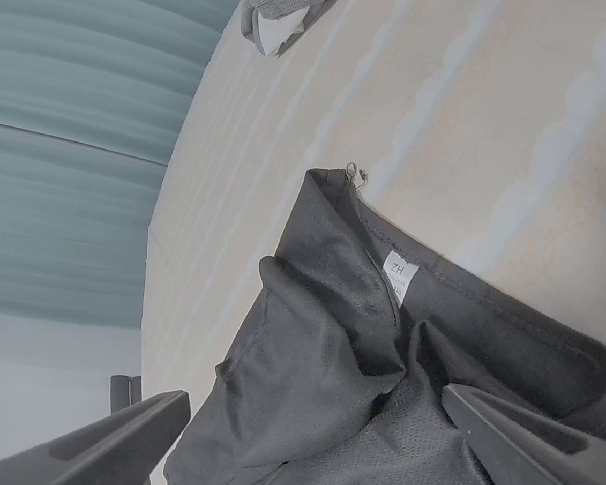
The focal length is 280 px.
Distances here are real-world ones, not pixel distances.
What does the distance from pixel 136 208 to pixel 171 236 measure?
3.810ft

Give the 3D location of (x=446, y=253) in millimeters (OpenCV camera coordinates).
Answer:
(65, 4, 117)

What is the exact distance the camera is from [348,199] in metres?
0.168

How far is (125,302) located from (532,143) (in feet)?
8.355

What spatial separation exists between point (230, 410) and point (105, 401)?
243.0cm

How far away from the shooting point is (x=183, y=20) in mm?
1059

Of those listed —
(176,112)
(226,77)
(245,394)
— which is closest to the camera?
(245,394)

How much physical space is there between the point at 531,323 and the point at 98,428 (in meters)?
0.139

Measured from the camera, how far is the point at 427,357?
102 millimetres

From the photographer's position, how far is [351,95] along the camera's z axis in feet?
0.630

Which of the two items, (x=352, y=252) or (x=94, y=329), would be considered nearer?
(x=352, y=252)

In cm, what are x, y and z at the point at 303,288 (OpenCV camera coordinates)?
(0.0, 2.8, 16.5)

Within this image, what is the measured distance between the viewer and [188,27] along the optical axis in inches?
42.79

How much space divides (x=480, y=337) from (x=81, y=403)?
104.25 inches

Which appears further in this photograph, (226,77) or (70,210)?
(70,210)

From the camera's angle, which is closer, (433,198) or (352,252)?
(433,198)

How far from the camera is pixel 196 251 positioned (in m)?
0.446

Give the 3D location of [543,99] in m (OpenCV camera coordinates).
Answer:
(0.101, -0.062, 0.087)

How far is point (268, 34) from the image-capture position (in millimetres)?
301

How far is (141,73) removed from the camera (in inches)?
44.94

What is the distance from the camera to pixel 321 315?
0.466 feet

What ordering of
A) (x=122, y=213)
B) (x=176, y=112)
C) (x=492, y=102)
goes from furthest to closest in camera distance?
(x=122, y=213) → (x=176, y=112) → (x=492, y=102)

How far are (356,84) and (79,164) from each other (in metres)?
1.724
